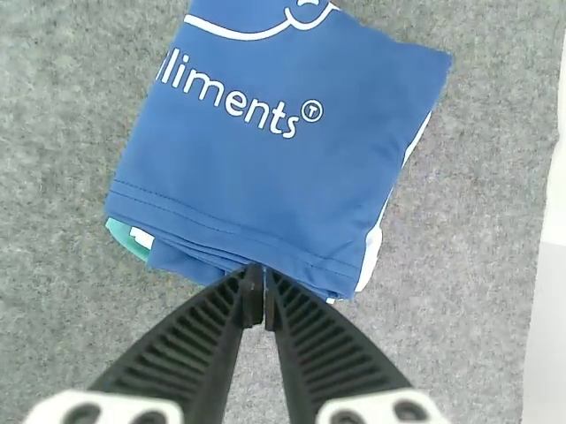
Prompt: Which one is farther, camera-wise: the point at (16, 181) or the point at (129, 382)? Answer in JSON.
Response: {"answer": "point at (16, 181)"}

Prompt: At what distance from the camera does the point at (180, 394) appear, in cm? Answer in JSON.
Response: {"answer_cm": 8.0}

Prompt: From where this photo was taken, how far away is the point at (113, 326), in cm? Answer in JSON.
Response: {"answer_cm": 26.5}

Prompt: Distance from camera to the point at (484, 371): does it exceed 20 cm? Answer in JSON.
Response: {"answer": true}

